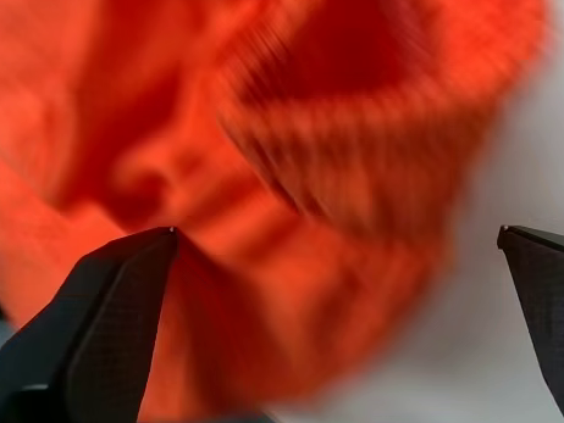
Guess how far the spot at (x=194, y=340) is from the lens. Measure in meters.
Depth: 0.099m.

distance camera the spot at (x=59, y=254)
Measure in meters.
About 0.108m from the camera.

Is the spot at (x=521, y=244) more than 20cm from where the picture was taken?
no

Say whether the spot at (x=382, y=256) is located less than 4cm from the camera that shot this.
no

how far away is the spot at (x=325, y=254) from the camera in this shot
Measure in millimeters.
Around 86mm.

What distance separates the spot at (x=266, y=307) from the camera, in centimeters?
9.4cm.

